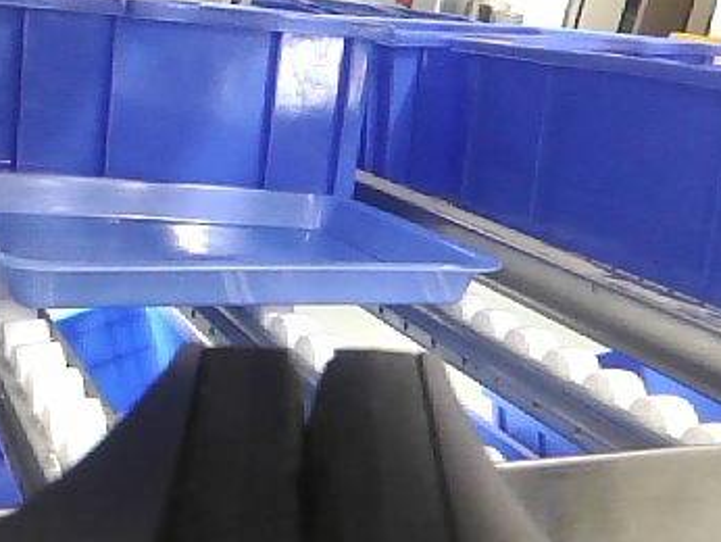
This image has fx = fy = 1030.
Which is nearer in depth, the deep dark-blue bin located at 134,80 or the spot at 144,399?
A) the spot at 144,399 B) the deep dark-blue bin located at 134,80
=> A) the spot at 144,399
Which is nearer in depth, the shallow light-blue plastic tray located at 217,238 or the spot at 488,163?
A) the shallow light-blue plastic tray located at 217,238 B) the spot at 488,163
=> A) the shallow light-blue plastic tray located at 217,238
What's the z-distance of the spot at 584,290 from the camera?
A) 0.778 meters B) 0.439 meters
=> A) 0.778 meters
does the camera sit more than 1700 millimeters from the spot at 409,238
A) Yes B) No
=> B) No
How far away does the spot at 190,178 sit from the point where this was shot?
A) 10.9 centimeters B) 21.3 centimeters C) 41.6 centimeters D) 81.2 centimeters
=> D) 81.2 centimeters
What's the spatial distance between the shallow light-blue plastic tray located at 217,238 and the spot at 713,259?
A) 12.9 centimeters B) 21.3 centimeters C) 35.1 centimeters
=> C) 35.1 centimeters
